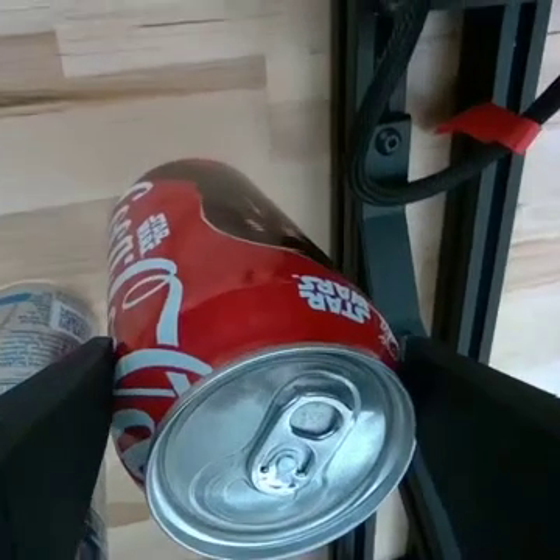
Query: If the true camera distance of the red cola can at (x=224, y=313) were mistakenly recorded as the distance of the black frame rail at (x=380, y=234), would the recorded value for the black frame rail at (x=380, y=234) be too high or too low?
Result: Too low.
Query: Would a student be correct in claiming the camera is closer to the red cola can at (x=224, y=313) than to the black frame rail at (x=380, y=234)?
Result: Yes.
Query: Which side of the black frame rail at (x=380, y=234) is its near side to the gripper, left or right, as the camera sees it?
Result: Left.
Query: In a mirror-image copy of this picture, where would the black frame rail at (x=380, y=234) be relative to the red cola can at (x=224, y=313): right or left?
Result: Left.
